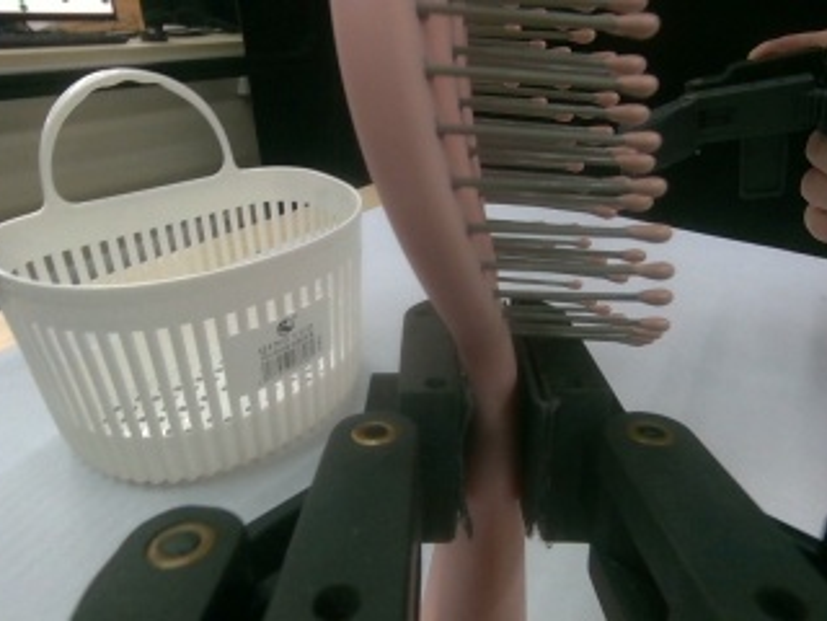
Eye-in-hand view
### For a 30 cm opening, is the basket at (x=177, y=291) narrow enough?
Yes

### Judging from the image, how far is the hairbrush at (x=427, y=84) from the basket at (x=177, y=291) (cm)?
Approx. 15.7 cm

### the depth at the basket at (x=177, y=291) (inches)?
Approx. 7.6 in

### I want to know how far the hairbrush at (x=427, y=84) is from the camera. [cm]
Approx. 6.5 cm

